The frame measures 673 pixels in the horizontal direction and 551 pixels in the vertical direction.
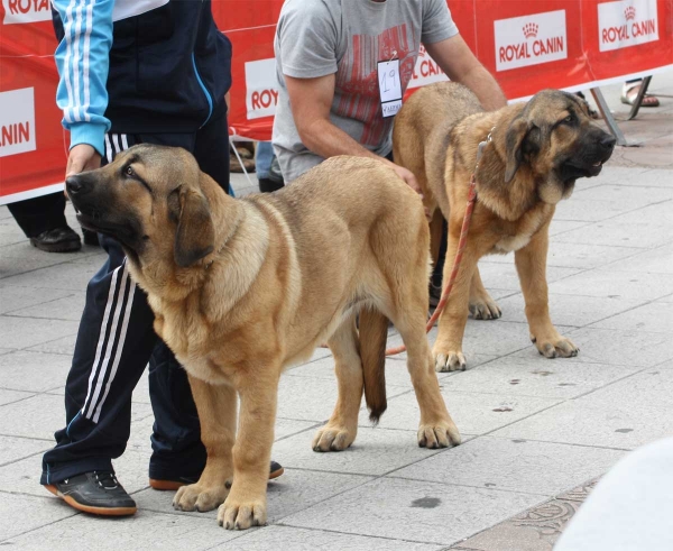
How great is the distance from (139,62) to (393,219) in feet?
4.39

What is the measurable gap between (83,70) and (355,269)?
1.61 metres

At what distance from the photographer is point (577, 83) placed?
19774mm

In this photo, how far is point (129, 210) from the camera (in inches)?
241

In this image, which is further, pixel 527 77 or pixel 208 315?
pixel 527 77

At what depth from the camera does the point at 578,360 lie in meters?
9.82

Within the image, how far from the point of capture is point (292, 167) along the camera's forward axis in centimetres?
1004

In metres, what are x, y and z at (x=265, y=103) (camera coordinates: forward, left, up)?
(16.07, 0.61, 1.47)

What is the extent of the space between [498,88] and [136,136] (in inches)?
174

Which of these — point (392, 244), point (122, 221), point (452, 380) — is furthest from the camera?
point (452, 380)

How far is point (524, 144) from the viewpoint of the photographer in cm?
962

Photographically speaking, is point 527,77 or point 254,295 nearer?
point 254,295

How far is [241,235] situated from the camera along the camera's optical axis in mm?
6510

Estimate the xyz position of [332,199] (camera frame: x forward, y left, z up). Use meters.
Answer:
(7.35, 0.02, 0.30)

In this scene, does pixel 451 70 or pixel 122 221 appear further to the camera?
pixel 451 70

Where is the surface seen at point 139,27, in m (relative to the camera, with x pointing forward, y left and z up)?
(6.75, 0.71, 0.89)

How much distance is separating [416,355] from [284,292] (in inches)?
48.9

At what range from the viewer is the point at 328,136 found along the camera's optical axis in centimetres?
931

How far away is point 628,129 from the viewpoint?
21334 mm

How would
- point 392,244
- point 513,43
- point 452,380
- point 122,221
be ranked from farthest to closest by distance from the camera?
point 513,43, point 452,380, point 392,244, point 122,221

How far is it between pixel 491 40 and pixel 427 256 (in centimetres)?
1092

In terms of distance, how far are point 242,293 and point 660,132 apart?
15.1 m

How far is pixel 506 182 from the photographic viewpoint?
962cm
